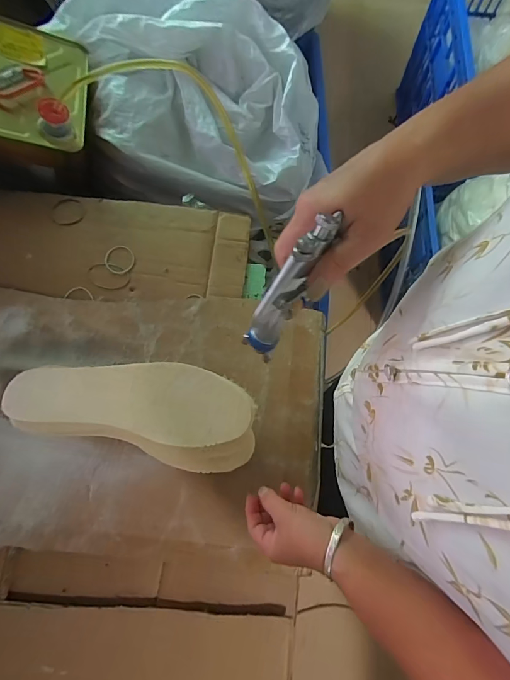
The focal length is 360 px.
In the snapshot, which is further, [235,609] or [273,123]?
[273,123]

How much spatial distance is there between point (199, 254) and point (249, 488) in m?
0.375

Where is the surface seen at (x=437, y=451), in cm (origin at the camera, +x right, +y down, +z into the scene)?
(11.5, 7.0, 22.4)

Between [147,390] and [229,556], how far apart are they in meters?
0.255

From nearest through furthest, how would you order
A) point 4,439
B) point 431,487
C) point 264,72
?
1. point 431,487
2. point 4,439
3. point 264,72

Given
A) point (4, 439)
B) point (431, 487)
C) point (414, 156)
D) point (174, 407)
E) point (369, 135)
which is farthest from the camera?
point (369, 135)

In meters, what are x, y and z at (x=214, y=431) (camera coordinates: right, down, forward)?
(-0.049, 0.110, 0.429)

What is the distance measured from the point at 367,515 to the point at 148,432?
27.8cm

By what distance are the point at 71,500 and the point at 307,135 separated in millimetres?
781

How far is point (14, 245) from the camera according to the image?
1.922 feet

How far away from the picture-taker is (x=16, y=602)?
1.496ft

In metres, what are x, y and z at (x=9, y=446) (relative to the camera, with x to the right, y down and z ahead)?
(-0.335, 0.145, 0.487)

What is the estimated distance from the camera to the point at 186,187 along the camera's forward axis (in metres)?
0.687

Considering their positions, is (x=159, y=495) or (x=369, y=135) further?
(x=369, y=135)

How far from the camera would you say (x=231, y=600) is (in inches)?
18.50

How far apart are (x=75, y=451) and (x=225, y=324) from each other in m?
0.278

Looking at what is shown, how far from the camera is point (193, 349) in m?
0.547

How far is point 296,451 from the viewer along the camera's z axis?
0.521 m

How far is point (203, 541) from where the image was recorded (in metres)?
0.484

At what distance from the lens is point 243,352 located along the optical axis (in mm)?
551

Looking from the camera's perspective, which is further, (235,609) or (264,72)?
(264,72)

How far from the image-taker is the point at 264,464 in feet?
1.683

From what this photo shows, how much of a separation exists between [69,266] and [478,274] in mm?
583
